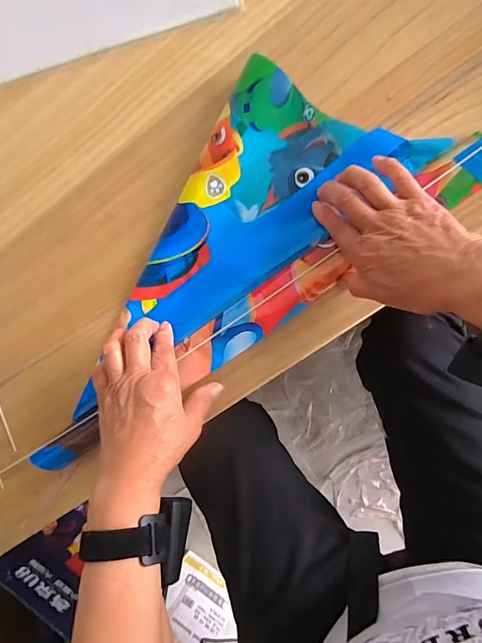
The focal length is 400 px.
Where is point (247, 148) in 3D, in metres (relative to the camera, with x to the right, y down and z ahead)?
(0.009, -0.155, 0.392)

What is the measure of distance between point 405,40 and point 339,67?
63mm

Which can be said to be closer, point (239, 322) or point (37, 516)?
point (239, 322)

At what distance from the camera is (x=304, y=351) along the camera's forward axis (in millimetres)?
384

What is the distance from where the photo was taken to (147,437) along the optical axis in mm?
321

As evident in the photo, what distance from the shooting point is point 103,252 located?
1.420 feet

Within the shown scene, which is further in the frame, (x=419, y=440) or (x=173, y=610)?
(x=173, y=610)

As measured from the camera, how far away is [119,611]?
0.265 m

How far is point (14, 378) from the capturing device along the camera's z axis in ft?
1.449

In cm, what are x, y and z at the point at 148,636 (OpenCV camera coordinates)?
(-6.4, 22.1, 26.4)

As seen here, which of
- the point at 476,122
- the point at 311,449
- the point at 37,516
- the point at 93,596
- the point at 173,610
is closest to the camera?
the point at 93,596

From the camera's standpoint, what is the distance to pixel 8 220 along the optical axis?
17.85 inches

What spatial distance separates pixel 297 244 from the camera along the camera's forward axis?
0.387 m

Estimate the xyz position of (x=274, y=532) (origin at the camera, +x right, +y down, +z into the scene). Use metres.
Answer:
(0.035, 0.214, 0.382)

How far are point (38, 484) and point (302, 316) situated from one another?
1.082ft

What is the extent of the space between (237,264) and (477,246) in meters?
0.207

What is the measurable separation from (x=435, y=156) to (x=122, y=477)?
1.241ft

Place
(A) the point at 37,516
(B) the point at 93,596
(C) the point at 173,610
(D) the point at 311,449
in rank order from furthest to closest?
(D) the point at 311,449 > (C) the point at 173,610 > (A) the point at 37,516 > (B) the point at 93,596

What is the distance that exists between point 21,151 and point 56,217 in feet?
0.252

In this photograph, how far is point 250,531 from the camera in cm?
38.5

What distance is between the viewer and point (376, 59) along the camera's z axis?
390 mm

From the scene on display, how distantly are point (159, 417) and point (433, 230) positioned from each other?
0.840ft
